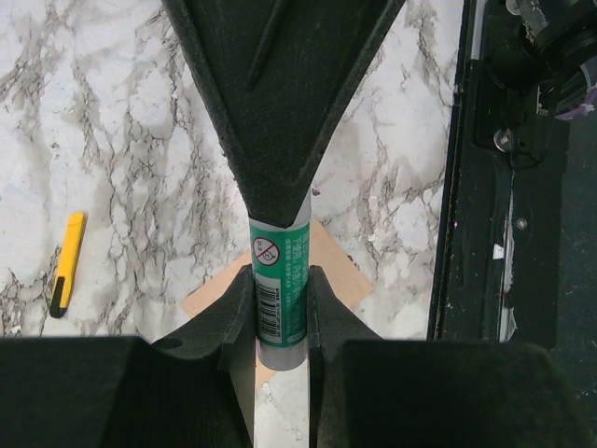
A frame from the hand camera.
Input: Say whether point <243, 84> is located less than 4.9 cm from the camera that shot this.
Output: Nope.
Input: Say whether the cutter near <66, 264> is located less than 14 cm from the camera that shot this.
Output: Nope.
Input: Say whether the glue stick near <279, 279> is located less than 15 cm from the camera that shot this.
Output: Yep.
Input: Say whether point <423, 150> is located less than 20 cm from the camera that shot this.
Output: Nope.
